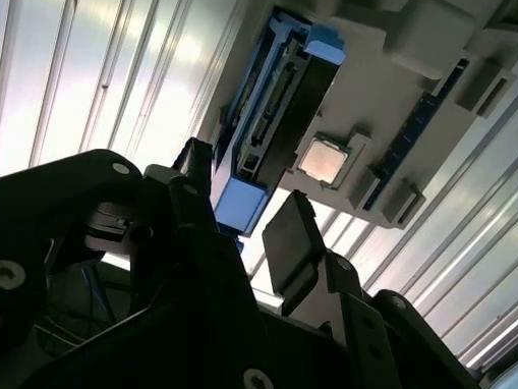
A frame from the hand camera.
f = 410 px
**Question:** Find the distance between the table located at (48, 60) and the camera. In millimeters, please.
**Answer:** Estimated at 329 millimeters.

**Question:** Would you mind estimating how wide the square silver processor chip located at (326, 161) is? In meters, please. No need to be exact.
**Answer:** Close to 0.03 meters.

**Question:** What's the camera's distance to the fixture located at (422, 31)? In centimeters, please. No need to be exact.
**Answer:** 18 centimeters, roughly.

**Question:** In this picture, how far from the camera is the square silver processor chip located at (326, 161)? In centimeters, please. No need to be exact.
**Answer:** It's about 34 centimeters away.

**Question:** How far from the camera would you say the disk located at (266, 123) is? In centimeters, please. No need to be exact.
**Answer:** Approximately 19 centimeters.

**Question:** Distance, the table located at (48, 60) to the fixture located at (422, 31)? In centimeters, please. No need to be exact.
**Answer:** About 28 centimeters, straight-line.

